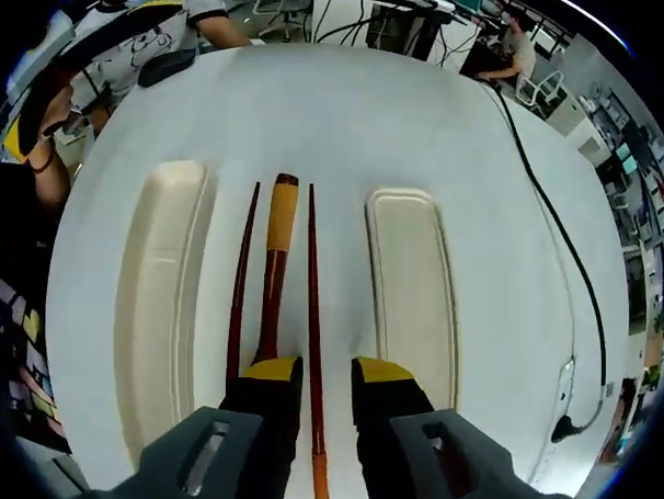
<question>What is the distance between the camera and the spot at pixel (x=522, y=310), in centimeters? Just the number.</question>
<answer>14.3</answer>
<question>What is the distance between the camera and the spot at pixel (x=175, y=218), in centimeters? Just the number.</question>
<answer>13.6</answer>
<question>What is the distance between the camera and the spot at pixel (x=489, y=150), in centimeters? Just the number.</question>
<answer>19.8</answer>
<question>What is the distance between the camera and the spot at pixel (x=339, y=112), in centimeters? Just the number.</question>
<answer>18.4</answer>
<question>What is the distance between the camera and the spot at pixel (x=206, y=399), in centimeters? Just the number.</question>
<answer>10.5</answer>
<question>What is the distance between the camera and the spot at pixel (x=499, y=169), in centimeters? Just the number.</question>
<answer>19.0</answer>
